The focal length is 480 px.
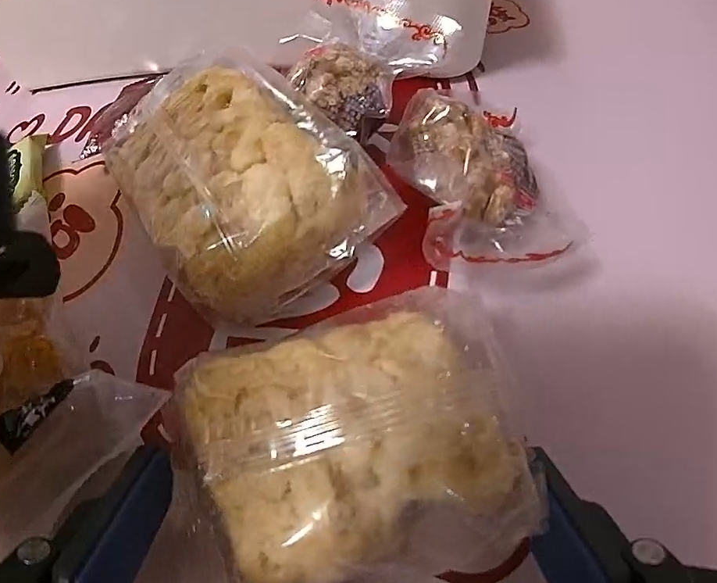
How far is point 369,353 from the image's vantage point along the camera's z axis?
0.328 ft

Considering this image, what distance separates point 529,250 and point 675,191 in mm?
84

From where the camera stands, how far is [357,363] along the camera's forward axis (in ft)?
0.321

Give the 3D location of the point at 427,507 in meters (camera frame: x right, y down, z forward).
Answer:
(0.013, 0.040, 0.081)

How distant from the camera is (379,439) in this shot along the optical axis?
87 mm

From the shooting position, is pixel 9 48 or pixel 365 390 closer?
pixel 365 390

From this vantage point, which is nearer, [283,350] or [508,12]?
[283,350]

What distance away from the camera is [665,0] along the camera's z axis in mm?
277

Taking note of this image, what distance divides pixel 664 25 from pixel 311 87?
0.281 meters

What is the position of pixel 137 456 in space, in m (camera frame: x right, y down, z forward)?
(-0.048, 0.036, 0.092)

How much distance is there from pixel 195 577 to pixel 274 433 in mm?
53

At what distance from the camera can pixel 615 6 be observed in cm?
25.9

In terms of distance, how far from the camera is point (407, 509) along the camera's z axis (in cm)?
8.1

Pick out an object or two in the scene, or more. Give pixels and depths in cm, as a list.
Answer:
- pink table (688, 267): 14.6 cm

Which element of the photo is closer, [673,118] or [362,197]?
[362,197]

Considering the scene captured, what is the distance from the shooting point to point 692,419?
0.389 feet

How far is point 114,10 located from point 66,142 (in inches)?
2.89

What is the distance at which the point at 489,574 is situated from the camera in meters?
0.103
